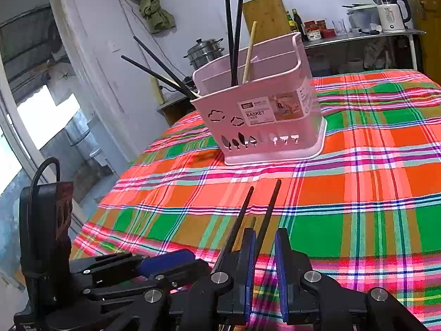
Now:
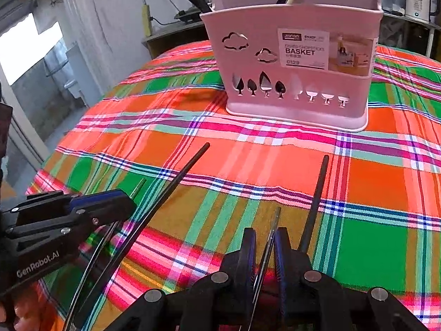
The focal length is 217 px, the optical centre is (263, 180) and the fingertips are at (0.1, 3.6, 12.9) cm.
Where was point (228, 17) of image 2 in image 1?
[206, 100]
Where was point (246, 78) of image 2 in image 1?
[231, 139]
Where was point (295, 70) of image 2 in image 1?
[258, 126]
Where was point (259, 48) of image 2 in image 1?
[231, 117]
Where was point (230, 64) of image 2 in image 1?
[218, 131]
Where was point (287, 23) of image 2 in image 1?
[241, 97]
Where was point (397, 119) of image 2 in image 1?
[346, 138]
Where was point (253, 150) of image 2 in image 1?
[240, 186]
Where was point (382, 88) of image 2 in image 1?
[339, 116]
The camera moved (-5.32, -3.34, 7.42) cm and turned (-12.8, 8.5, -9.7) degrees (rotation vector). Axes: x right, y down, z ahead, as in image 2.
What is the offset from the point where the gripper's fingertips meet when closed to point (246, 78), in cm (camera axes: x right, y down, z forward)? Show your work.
Match in image 1: (231, 139)
Lens distortion: small
Corrected for the turn = (231, 139) rotated by (12.8, -8.5, 9.7) degrees = (206, 75)
Shift in x = 206 − 246 = -40 px
Pixels from centre = 206 − 263 = -57 px
Depth = (focal length × move right − pixels from centre × move ahead) ÷ shift = (217 × (-5.32) − (-57) × 7.42) ÷ (-40) = (-1154.44 − (-422.94)) ÷ (-40) = -731.5 ÷ (-40) = 18.3 cm
Right of the camera ≈ -1.5 cm
Down from the camera ≈ -9.4 cm
From the fingertips = (right, down, depth) − fingertips = (-1.5, -9.4, 18.3) − (0.1, 3.6, 12.9) = (-1.6, -13.0, 5.4) cm
If I closed now, would that point be between the fingertips? no
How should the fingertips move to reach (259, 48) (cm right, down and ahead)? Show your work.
Match in image 1: (231, 117)
Lens distortion: large, but it mostly cancels out here
Corrected for the turn = (231, 117) rotated by (12.8, -8.5, 9.7) degrees = (209, 48)
Shift in x = 209 − 259 = -50 px
Pixels from centre = 209 − 263 = -54 px
Depth = (focal length × move right − pixels from centre × move ahead) ÷ shift = (217 × (-5.32) − (-54) × 7.42) ÷ (-50) = (-1154.44 − (-400.68)) ÷ (-50) = -753.76 ÷ (-50) = 15.1 cm
Right of the camera ≈ -0.3 cm
Down from the camera ≈ -10.7 cm
From the fingertips = (right, down, depth) − fingertips = (-0.3, -10.7, 15.1) − (0.1, 3.6, 12.9) = (-0.4, -14.3, 2.2) cm
If I closed now, would that point be between the fingertips? no
